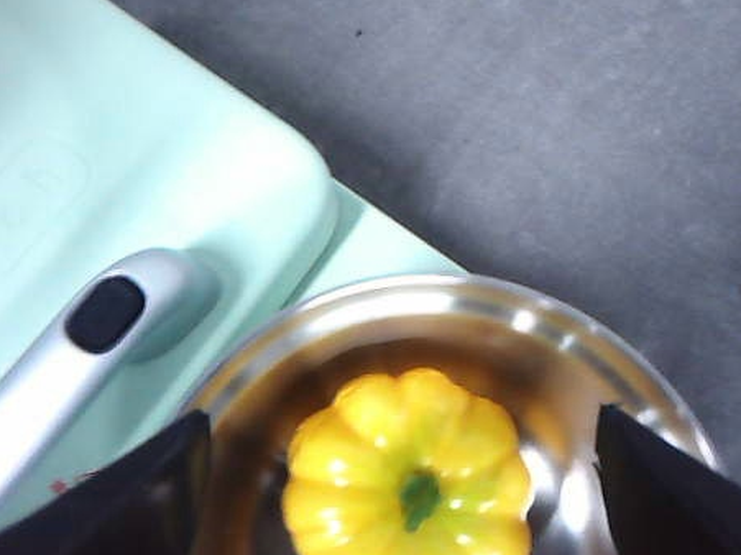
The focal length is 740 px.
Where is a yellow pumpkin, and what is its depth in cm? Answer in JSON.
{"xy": [408, 501], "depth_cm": 21.6}
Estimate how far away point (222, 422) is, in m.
0.201
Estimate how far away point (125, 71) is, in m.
0.266
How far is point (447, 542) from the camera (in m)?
0.216
